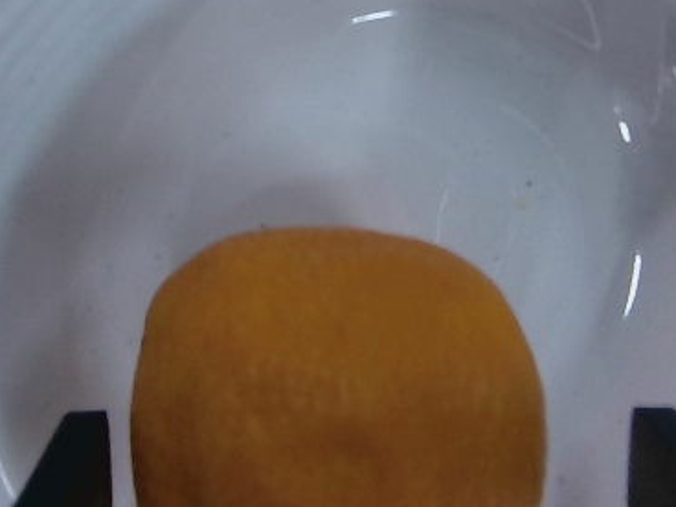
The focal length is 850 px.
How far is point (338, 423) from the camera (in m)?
0.13
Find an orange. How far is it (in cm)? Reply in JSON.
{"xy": [337, 408], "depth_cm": 13.3}
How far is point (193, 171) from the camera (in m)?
0.17
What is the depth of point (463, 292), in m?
0.15
